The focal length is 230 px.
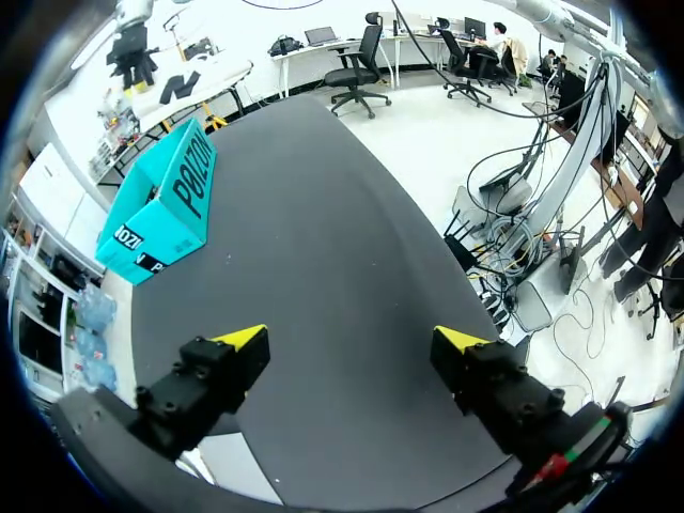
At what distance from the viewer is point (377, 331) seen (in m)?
0.289

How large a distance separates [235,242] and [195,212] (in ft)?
0.409

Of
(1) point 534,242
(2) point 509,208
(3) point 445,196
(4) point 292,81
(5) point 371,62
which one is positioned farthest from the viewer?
(4) point 292,81

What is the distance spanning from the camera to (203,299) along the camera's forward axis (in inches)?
13.58

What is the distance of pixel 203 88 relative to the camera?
0.290 meters

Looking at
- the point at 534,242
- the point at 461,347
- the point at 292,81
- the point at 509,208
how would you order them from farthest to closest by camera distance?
1. the point at 292,81
2. the point at 509,208
3. the point at 534,242
4. the point at 461,347

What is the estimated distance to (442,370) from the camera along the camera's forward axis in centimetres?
8.9

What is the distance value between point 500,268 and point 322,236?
0.919m

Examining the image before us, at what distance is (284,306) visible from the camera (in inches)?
12.75

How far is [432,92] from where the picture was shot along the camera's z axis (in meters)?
2.217

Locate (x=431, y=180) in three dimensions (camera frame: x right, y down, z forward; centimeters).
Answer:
(57.7, -49.0, 142.1)

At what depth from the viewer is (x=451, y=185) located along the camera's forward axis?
137.9 centimetres

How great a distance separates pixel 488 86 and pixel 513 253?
343.6cm

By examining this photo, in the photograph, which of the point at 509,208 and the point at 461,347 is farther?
the point at 509,208

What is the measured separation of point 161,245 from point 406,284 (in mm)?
471

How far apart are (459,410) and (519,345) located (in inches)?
37.12

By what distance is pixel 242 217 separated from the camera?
42.8cm

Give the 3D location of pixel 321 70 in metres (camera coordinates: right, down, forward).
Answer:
(-0.374, -2.604, 2.447)

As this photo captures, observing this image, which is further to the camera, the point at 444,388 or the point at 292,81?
the point at 292,81

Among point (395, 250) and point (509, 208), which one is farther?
point (509, 208)

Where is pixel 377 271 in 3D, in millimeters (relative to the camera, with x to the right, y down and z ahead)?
(45, 30, 332)

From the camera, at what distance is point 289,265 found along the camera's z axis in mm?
357

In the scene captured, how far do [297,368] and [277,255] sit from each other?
0.612 feet
